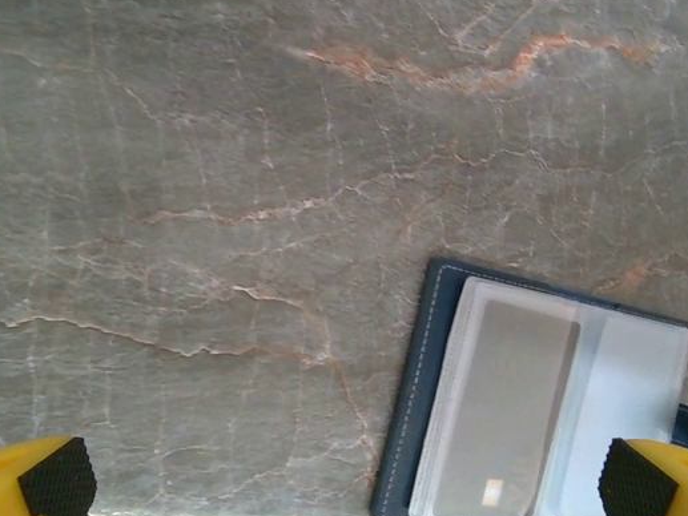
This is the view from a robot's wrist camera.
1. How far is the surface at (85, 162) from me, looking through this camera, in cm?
around 14.8 cm
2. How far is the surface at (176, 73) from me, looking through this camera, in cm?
around 15.6 cm
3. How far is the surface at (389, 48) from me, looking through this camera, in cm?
around 18.4 cm
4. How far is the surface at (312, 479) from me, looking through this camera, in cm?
around 18.5 cm
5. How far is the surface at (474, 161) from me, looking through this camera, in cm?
around 20.2 cm
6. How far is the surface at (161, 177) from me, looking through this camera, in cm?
around 15.6 cm
